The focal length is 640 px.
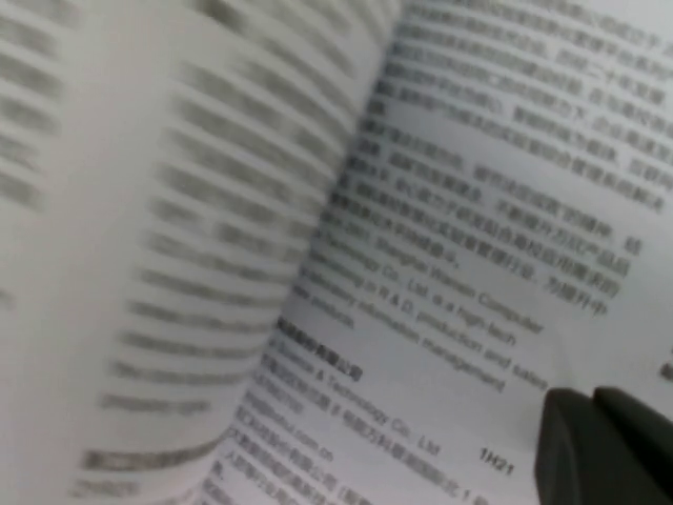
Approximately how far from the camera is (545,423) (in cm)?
11.7

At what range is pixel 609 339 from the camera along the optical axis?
0.418 feet

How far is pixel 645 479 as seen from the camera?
8.5 cm

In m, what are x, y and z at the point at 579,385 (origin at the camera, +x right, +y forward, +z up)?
(0.049, 0.129, -0.024)

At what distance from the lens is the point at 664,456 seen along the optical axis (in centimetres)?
9.2

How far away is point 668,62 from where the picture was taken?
5.13 inches

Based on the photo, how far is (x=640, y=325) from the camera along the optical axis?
12.5 cm

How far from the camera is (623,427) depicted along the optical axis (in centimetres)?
9.9

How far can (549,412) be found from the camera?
0.371ft

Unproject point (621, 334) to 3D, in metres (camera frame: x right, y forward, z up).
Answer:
(0.056, 0.126, -0.013)

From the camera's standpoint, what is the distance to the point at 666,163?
12.7 centimetres
